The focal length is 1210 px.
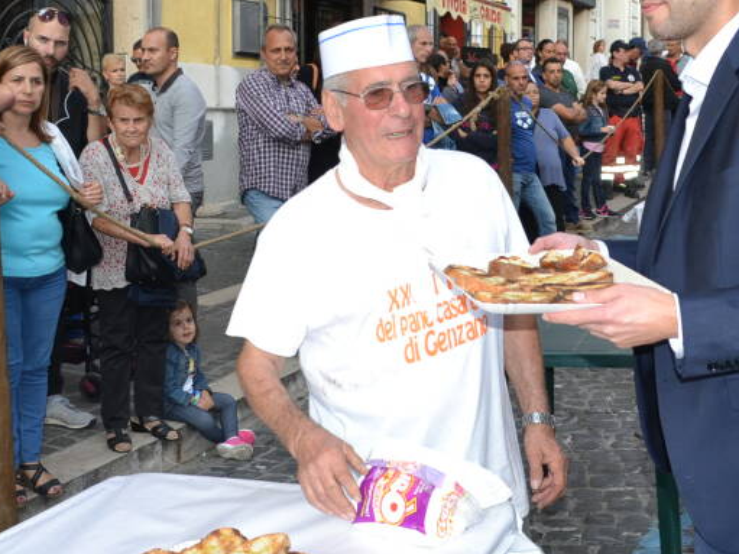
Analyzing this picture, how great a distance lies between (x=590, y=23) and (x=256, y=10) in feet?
50.8

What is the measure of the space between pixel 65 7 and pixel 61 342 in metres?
5.49

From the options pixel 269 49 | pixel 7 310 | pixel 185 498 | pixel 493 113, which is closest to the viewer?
pixel 185 498

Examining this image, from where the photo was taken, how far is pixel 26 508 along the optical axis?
16.7ft

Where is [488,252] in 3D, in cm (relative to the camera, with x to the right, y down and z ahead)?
(28, -6, 282)

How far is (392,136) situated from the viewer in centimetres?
270

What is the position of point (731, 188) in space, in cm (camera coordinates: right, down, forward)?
(65, -16, 215)

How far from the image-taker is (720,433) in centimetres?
220

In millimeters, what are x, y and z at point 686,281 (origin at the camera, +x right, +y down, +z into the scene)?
(591, 8, 2243)

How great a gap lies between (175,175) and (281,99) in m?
1.67

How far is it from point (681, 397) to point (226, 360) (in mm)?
5140

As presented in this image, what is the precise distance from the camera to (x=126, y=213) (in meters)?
5.79

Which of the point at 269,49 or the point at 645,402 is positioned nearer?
the point at 645,402

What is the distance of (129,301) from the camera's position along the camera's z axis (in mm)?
5804

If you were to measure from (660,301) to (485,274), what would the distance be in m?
0.43

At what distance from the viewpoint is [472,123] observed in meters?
10.2

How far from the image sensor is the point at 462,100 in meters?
11.1

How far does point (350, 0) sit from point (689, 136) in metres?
15.3

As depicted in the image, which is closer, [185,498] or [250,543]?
[250,543]

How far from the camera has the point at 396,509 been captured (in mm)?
2144

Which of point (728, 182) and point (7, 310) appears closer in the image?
point (728, 182)

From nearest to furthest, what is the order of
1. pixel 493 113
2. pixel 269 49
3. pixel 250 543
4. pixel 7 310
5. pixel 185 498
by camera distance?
1. pixel 250 543
2. pixel 185 498
3. pixel 7 310
4. pixel 269 49
5. pixel 493 113

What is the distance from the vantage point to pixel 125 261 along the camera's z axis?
18.8ft
